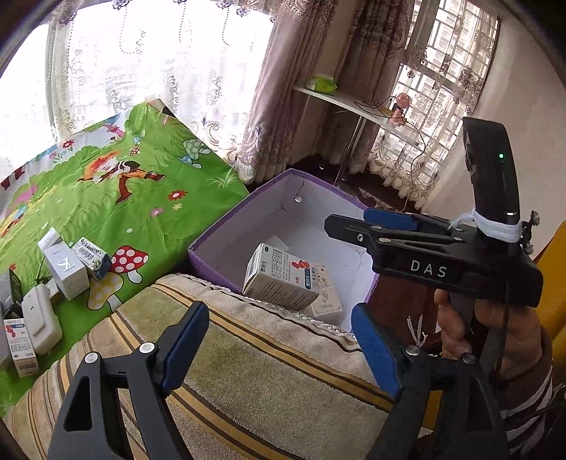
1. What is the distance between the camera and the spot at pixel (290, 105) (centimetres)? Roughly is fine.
About 101 centimetres
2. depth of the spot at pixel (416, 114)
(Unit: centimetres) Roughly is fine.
About 125 centimetres
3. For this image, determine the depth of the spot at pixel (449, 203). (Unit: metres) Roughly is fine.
About 1.12 metres
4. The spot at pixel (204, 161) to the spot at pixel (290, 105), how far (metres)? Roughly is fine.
About 0.86 metres
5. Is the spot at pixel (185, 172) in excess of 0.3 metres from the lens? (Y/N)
Y
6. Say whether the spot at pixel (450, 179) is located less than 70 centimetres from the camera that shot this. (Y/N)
N
